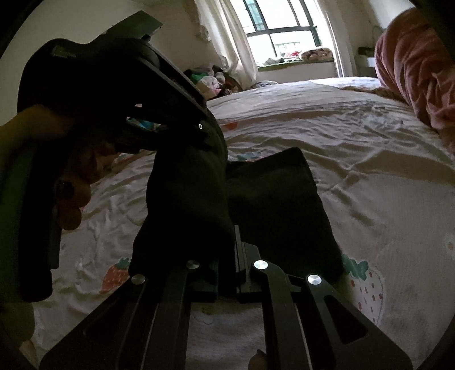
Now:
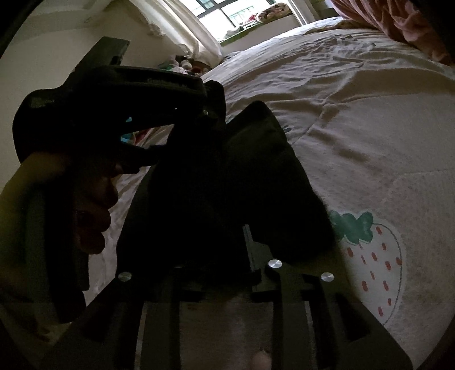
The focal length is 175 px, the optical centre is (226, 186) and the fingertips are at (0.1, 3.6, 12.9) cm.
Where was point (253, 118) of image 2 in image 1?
[290, 162]
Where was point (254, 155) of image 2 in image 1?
[290, 196]
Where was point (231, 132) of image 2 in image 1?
[266, 167]
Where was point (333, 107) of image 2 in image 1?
[356, 175]
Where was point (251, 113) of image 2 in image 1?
[289, 157]
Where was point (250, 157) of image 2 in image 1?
[287, 197]
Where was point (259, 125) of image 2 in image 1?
[296, 171]
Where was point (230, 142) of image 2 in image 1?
[265, 175]
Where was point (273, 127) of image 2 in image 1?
[308, 177]
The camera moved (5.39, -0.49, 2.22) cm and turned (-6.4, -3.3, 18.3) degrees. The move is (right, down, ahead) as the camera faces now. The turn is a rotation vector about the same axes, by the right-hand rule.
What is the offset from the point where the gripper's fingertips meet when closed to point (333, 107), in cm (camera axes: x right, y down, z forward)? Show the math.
In image 1: (356, 175)
Lens distortion: too large to triangulate
Depth ≈ 16.0 cm
Right of the camera ≈ 12.5 cm
Down from the camera ≈ -9.2 cm
Offset = (right, down, depth) − fingertips = (12.5, -9.2, 16.0) − (0.1, 3.6, 12.9) = (12.4, -12.8, 3.1) cm
If I closed now, would that point be between the fingertips? no
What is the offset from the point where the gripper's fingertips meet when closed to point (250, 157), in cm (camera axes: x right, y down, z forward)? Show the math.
In image 1: (287, 197)
Lens distortion: small
Without the rotation = (287, 197) rotated by (6.4, 3.3, -18.3) degrees = (296, 156)
Shift in x = 296 − 250 = 46 px
Pixels from centre = 296 − 226 = 70 px
Depth = (focal length × move right − pixels from centre × move ahead) / shift = (175 × 5.39 − 70 × 2.22) / 46 = (943.25 − 155.4) / 46 = 787.85 / 46 = 17.1 cm
Right of the camera ≈ 2.5 cm
Down from the camera ≈ -2.9 cm
Offset = (right, down, depth) − fingertips = (2.5, -2.9, 17.1) − (0.1, 3.6, 12.9) = (2.4, -6.5, 4.2) cm
If I closed now, would that point be between the fingertips? no
